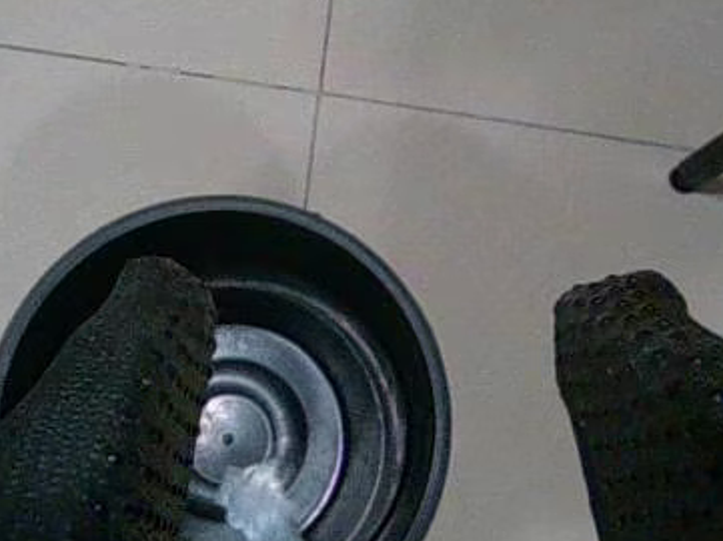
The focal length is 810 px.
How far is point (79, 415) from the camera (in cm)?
6.6
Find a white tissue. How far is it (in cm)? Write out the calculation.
Location: (259, 507)
Edges: (232, 527), (293, 507)
Apparent size = sqrt((293 - 232)^2 + (527 - 507)^2) = 64 px
Physical size: about 4.5 cm
Distance = focal length * physical size / apparent size = 810 * 4.5 / 64 = 57.0 cm
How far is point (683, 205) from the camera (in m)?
0.71
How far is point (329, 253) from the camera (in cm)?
48.5
